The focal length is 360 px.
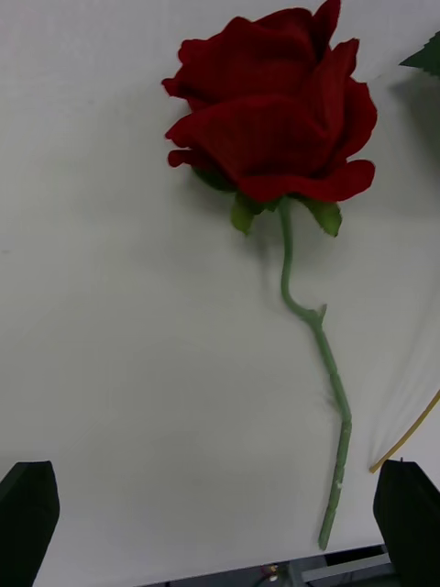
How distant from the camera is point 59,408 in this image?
0.189m

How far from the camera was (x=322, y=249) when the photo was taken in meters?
0.200

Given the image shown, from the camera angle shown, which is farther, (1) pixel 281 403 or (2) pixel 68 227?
(1) pixel 281 403

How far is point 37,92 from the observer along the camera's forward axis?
15.9 centimetres

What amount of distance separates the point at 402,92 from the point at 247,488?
245mm

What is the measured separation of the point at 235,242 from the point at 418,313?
125 mm

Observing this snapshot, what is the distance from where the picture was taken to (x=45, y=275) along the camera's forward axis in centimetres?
17.5

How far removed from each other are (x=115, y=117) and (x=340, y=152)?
103 mm

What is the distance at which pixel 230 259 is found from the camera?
0.191 meters

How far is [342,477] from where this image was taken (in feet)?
0.767

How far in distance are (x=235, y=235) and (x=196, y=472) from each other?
0.141 m

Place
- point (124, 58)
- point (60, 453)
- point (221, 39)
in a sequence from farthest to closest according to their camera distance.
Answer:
point (60, 453) > point (124, 58) > point (221, 39)

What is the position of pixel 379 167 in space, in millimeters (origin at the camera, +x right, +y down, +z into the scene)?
(89, -70, 197)

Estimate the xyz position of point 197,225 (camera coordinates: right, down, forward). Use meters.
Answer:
(-0.011, -0.035, 0.184)

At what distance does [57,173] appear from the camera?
0.548 feet

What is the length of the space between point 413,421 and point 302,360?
0.095 meters

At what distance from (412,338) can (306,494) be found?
0.398 ft

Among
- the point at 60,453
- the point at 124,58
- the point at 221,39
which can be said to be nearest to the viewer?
the point at 221,39

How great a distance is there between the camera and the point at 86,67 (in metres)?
0.161

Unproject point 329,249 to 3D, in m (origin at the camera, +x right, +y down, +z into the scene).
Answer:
(0.062, -0.025, 0.201)

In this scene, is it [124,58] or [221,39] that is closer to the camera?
[221,39]

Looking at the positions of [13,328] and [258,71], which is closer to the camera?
[258,71]

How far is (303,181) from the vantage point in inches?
5.04
